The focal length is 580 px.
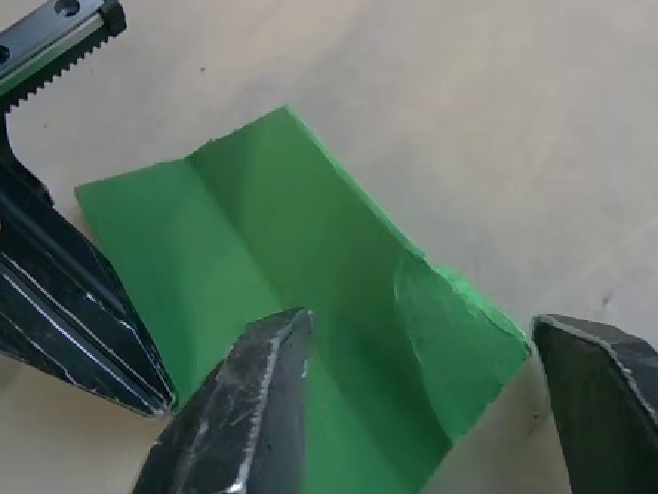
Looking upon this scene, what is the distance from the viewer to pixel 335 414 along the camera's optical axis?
0.376ft

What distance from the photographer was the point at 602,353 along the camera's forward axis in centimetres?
7.4

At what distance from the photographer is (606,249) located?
111 mm

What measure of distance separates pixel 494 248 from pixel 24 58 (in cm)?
11.3

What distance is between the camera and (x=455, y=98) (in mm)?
145

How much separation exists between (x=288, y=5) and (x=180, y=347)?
11.9cm

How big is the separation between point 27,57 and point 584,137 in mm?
127

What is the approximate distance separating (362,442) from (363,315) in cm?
2.6

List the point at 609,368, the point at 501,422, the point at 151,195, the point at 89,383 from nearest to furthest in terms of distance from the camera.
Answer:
the point at 609,368, the point at 501,422, the point at 89,383, the point at 151,195

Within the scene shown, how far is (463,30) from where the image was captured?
15.6 cm

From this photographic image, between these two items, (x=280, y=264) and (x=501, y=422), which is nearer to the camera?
(x=501, y=422)

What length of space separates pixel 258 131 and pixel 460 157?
0.06 m

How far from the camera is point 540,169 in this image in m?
0.12

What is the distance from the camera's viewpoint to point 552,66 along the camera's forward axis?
0.14 metres

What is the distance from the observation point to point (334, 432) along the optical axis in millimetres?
114

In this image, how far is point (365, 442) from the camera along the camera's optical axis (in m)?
0.11

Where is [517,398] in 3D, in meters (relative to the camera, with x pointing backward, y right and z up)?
(-0.101, 0.034, -0.027)

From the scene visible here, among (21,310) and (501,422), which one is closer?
(501,422)

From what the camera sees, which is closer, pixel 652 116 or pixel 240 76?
pixel 652 116

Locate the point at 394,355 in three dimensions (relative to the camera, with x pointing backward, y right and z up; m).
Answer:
(-0.113, 0.013, -0.021)

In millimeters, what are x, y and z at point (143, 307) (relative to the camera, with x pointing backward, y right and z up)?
(-151, -46, -15)

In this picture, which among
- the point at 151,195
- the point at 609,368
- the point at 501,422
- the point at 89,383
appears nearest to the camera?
the point at 609,368

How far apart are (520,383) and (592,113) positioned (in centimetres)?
6.6
